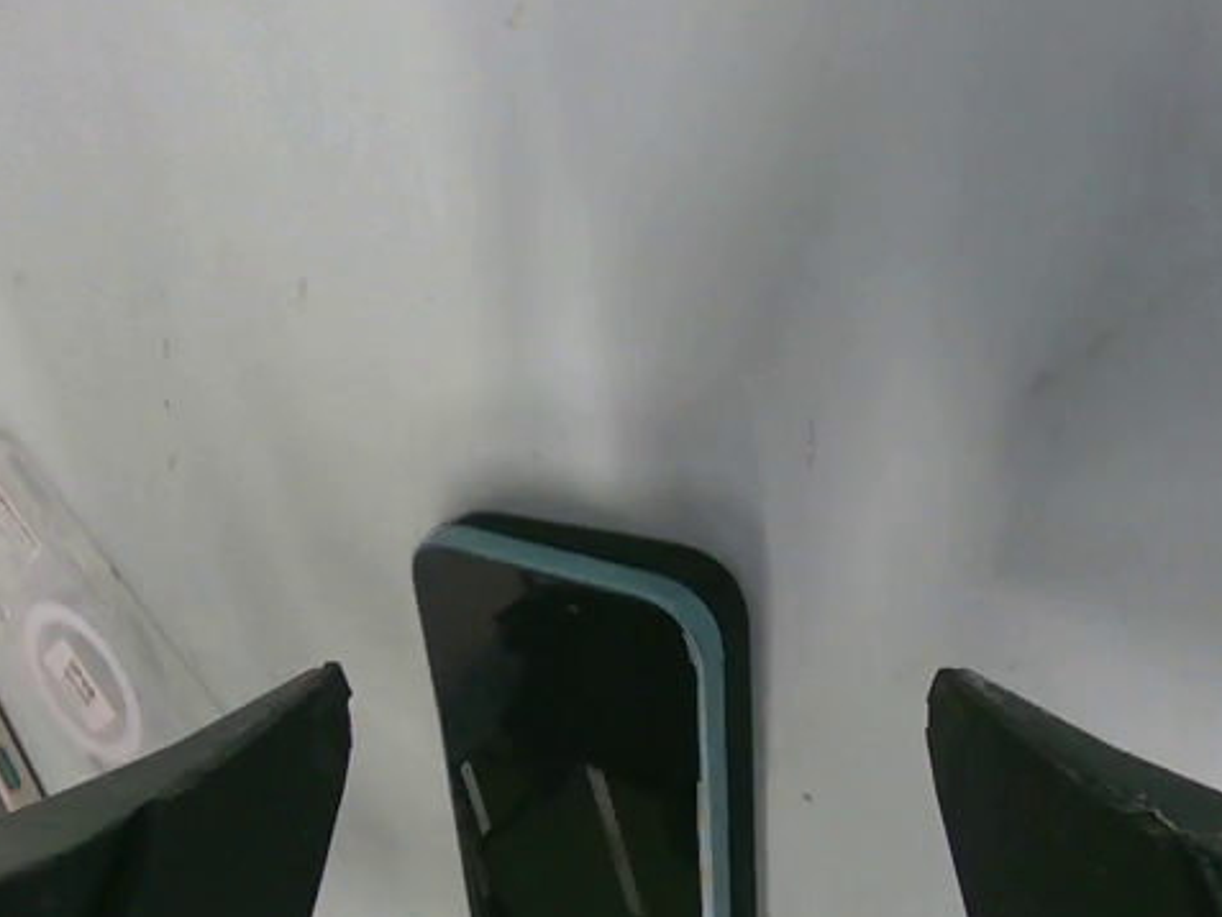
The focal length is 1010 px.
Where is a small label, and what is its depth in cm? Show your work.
Pixel: (62, 664)
Edges: (52, 648), (105, 726)
Apparent size = √((105 - 52)² + (726 - 648)²) = 94 px
Physical size ≈ 3.0 cm
Distance from the camera = focal length × physical size / apparent size = 1010 × 3.0 / 94 = 32.2 cm
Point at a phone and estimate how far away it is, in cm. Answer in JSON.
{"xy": [587, 651], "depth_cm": 19.6}
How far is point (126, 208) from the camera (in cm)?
23.6
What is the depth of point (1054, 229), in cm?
14.2
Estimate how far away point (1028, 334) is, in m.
0.15
